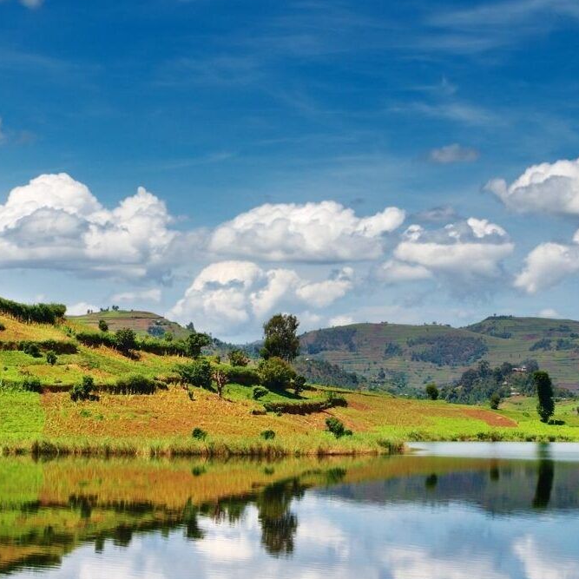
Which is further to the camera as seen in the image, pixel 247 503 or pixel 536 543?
pixel 247 503

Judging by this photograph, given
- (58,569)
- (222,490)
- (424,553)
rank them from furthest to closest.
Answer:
(222,490) → (424,553) → (58,569)

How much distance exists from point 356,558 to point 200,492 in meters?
26.1

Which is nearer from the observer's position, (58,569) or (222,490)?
(58,569)

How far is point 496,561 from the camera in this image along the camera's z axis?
48.0m

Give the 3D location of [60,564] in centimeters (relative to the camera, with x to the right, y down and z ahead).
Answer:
(-1025, 1232, 4311)

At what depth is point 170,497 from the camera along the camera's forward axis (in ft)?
224

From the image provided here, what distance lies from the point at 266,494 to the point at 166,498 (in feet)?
27.5

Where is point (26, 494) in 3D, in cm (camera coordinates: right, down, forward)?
(-1809, 1411, 6638)

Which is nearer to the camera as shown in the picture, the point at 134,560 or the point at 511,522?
the point at 134,560

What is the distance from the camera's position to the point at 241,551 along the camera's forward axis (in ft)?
159

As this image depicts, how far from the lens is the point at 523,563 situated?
47.6 m

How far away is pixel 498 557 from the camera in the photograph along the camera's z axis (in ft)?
161

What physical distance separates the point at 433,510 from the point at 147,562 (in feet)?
89.9

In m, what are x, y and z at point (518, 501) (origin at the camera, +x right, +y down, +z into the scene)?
(17.51, 16.21, 74.06)

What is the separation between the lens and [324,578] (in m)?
42.4

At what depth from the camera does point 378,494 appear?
7461 centimetres

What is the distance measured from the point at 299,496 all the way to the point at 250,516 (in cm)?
1217

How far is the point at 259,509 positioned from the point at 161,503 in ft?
21.6

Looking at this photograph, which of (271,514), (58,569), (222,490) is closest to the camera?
(58,569)

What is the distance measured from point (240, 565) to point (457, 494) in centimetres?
3603

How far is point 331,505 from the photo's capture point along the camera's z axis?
221 feet

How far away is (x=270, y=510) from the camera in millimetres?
63755
